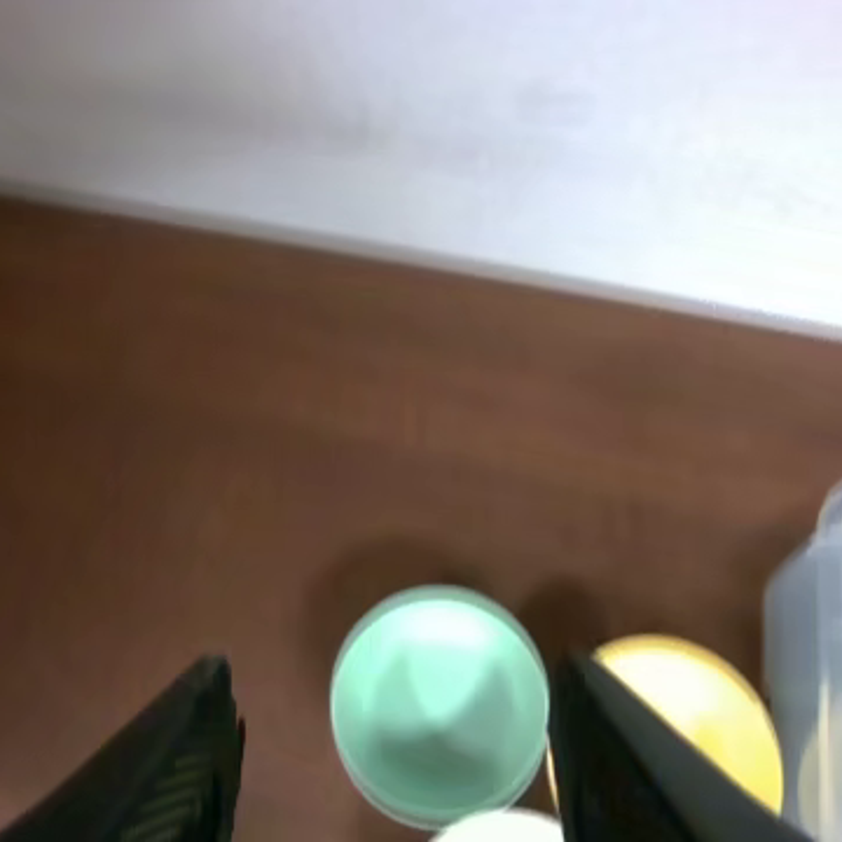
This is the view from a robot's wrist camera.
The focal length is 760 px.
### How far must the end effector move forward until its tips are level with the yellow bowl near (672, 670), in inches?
9.9 inches

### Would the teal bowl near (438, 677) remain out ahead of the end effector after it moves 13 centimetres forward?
yes

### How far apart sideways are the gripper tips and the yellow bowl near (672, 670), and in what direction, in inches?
right: 6.0 inches

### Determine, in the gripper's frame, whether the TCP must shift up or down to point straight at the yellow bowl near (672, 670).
down

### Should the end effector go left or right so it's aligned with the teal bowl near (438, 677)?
right

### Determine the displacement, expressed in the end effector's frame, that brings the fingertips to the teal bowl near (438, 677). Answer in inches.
right: 0.9 inches, then down: 10.8 inches, then forward: 11.1 inches

